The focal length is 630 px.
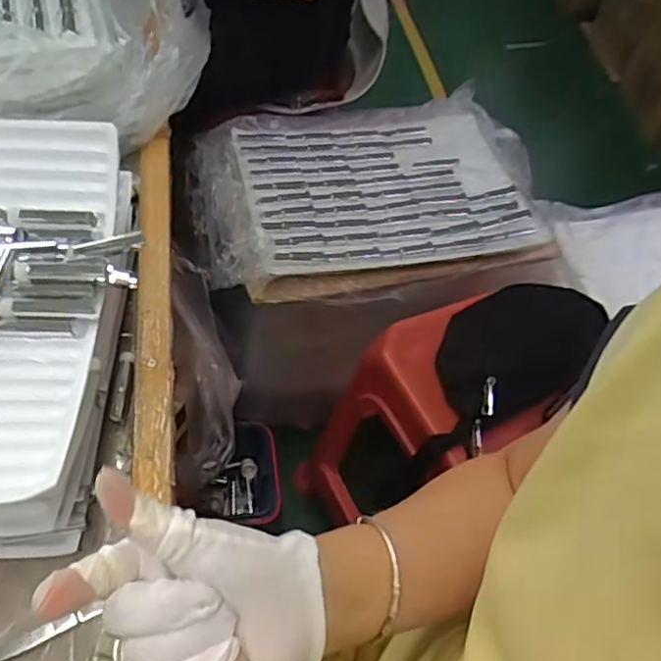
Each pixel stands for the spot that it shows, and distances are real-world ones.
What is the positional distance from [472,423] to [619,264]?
1.489 ft

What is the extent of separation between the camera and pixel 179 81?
71.2 centimetres

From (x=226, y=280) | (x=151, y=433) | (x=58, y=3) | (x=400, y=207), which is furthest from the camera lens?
(x=400, y=207)

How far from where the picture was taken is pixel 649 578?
22.0cm

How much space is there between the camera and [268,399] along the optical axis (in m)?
1.098

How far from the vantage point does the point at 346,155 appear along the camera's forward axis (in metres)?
1.040

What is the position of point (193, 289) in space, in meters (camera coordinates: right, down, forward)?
(-0.169, -0.049, 0.766)

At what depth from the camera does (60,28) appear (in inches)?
24.43

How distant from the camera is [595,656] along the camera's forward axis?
0.228m

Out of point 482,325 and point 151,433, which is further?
point 482,325

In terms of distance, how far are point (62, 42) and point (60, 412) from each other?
0.401 metres

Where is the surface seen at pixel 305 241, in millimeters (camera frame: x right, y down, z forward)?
(-37, -126, 902)

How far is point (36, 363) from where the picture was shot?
0.408 m

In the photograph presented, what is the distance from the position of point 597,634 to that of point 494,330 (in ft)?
1.954

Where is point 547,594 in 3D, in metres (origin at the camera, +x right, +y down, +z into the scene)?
(0.089, 0.109, 0.257)

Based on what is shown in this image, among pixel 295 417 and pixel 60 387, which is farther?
pixel 295 417

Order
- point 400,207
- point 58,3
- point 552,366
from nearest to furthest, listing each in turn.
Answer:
point 58,3 → point 552,366 → point 400,207

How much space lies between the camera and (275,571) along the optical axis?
291mm

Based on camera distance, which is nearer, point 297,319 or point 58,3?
point 58,3

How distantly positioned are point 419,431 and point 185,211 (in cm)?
48.6

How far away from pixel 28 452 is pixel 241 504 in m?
0.852

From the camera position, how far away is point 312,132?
3.530ft

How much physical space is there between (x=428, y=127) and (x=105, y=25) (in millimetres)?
598
